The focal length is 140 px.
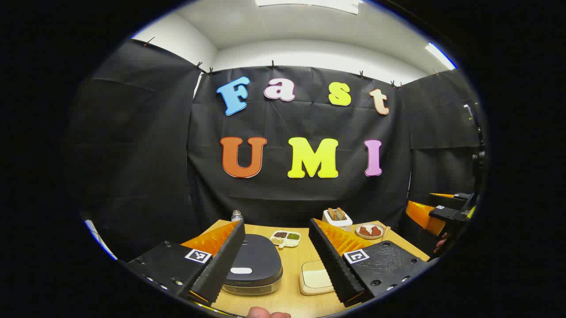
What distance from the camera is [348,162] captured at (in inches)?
34.79

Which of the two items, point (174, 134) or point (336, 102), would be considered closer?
point (174, 134)

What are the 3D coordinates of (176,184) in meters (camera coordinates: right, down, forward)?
(-0.704, 0.187, 0.736)

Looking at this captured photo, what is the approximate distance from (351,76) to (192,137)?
1387 mm

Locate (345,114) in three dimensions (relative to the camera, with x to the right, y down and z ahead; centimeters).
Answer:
(45.3, -37.3, 89.4)

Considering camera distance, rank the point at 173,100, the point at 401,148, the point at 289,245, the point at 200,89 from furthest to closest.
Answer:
1. the point at 200,89
2. the point at 401,148
3. the point at 173,100
4. the point at 289,245

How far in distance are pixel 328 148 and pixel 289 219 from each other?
0.59 meters

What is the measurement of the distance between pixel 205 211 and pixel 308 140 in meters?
0.94

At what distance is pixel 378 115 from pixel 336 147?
0.47 m

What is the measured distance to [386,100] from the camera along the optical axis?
0.81 metres

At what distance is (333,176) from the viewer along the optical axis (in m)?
0.89

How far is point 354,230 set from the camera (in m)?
0.62

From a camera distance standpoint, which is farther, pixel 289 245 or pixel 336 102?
pixel 336 102

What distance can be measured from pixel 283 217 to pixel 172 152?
0.88m

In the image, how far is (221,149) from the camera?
0.90 metres

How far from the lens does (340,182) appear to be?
2.906 ft

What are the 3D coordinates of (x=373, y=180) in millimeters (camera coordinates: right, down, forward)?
(632, 158, 816)

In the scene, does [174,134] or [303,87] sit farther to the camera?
[303,87]

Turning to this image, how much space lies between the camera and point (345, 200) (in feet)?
2.85

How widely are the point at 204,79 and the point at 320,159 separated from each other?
119.9 cm

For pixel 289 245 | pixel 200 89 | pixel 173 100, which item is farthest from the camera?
pixel 200 89

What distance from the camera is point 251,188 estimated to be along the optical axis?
87.2 cm

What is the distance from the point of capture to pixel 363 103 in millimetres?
872
